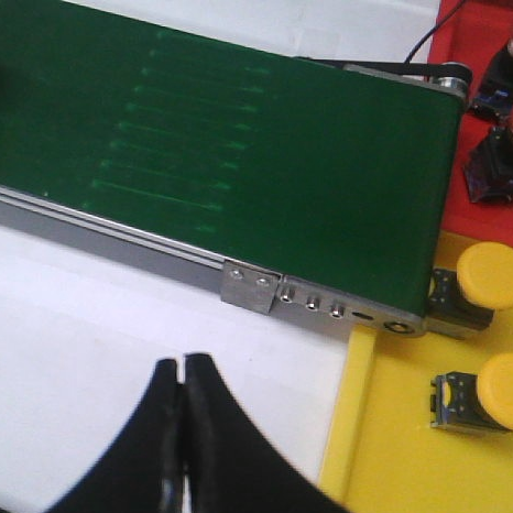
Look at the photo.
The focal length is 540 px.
1. From the viewpoint of someone looking back toward the camera, is the yellow tray at (404, 473) on their left or right?
left
2. Using clock directions with 12 straight ahead, is the yellow tray at (404, 473) nearer 9 o'clock or 3 o'clock for someone behind the camera facing the same way?
3 o'clock
